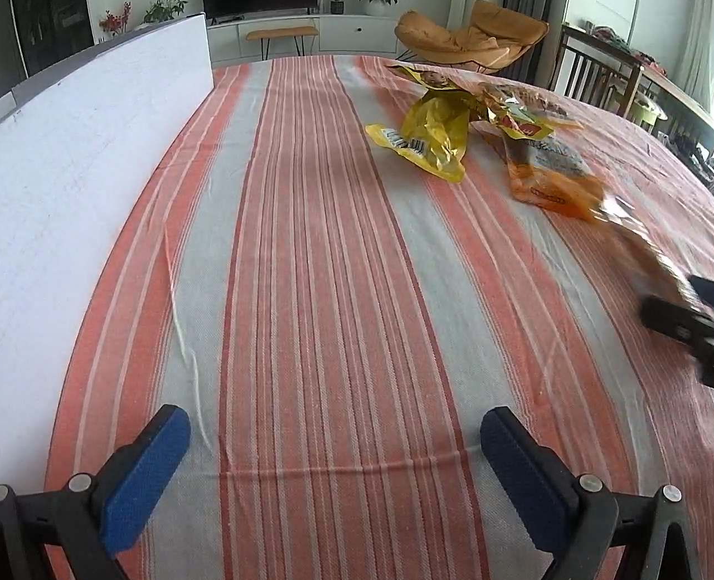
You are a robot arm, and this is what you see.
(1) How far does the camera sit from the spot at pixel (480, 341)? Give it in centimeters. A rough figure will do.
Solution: 13 centimeters.
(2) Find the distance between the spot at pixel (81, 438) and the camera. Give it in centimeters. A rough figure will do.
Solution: 9 centimeters.
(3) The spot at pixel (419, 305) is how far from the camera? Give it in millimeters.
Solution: 142 millimeters.
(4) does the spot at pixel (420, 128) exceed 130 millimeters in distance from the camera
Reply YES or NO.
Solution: YES.
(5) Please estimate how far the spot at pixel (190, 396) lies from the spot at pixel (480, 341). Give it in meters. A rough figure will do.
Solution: 0.11 meters.
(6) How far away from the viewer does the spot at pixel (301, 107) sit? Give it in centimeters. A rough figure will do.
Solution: 28 centimeters.
